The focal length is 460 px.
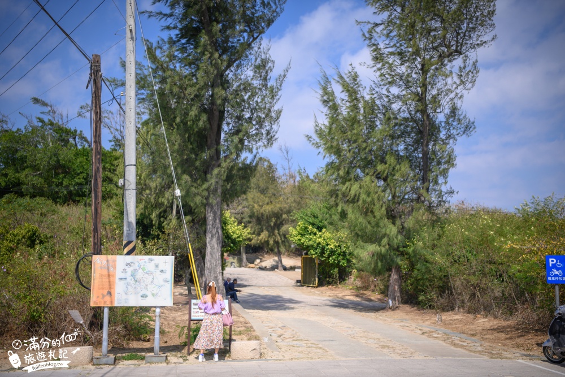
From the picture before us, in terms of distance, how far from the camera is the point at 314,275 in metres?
32.8

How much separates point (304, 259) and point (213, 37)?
20.1m

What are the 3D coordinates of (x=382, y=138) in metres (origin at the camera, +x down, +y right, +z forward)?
(-2.09, 4.19, 19.17)

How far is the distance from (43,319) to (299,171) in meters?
16.1

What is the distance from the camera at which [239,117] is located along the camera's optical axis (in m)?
18.4

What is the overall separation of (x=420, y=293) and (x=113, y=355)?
44.7 ft

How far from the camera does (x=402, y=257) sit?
62.9 feet

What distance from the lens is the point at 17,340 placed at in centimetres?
949

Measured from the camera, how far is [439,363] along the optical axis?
9.49 meters

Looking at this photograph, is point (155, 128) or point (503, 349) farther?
point (155, 128)

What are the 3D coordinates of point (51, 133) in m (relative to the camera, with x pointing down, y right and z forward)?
(-4.91, -20.50, 40.47)

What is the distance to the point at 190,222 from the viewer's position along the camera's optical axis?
856 inches

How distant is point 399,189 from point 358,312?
5416 millimetres

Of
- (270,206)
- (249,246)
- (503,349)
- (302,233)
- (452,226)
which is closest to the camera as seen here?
(503,349)

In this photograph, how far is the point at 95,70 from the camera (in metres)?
10.2

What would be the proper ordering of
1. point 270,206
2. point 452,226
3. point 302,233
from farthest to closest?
1. point 270,206
2. point 302,233
3. point 452,226

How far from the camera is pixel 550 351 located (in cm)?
969

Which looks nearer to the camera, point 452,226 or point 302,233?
point 452,226

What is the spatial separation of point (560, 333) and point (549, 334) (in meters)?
0.25

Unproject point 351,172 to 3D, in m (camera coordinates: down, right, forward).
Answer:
(-0.70, 2.93, 19.48)

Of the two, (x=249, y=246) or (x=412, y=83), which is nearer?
(x=412, y=83)

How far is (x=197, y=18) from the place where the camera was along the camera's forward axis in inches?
704

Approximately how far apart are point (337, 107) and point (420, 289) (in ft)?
28.0
